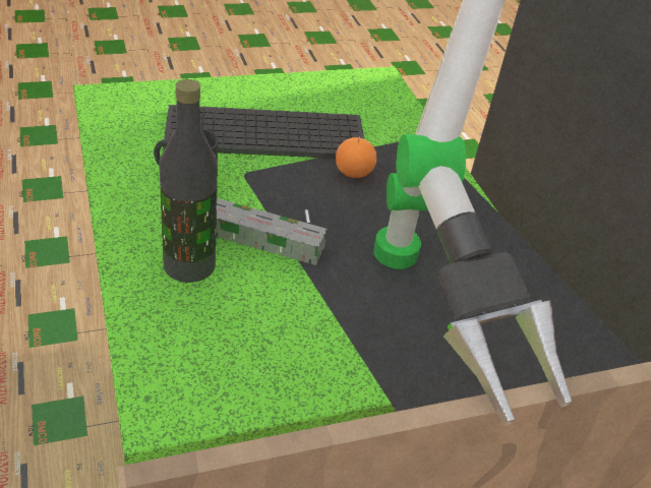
[request] What depth would a depth sensor at the camera report for the keyboard at x=275, y=131 in centimetres?
[reply] 140.6 centimeters
[request] What depth would a depth sensor at the camera report for point x=187, y=123 in centimetres?
[reply] 97.3 centimeters
[request] What depth would a depth sensor at the camera report for the box at x=270, y=232 in centimetres?
[reply] 116.6 centimeters
[request] What depth would a depth sensor at the camera report for the bottle at x=188, y=192 in centimetres?
[reply] 101.6 centimeters
